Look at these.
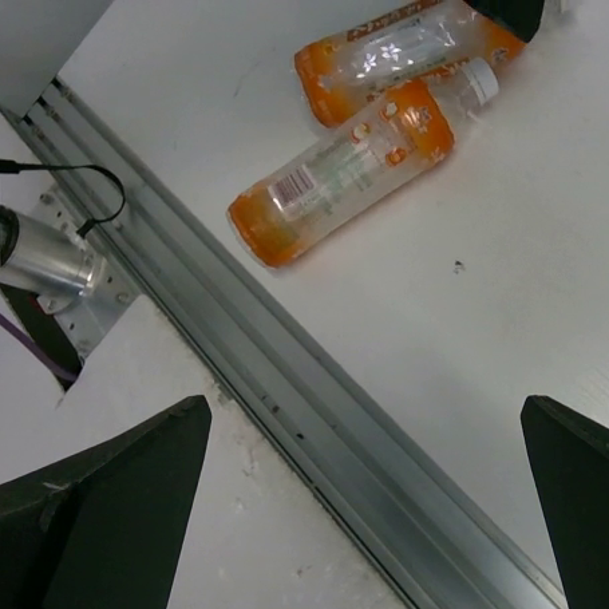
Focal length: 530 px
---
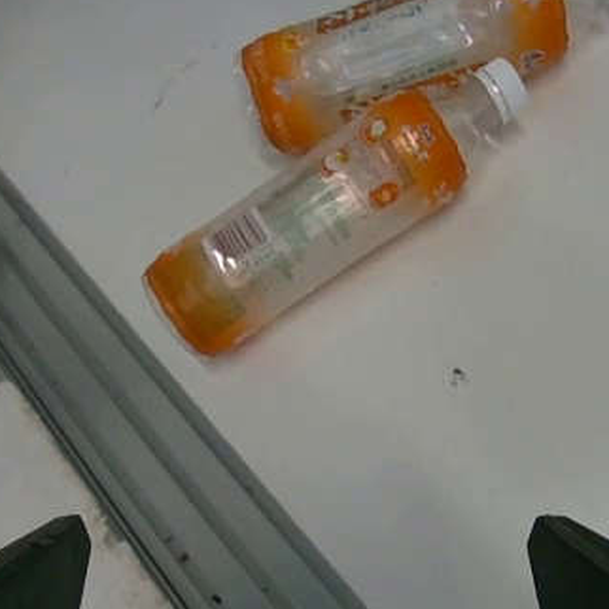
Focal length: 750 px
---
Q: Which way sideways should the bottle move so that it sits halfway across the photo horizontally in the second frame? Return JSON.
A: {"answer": "left"}
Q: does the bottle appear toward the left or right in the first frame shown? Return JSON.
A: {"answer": "right"}
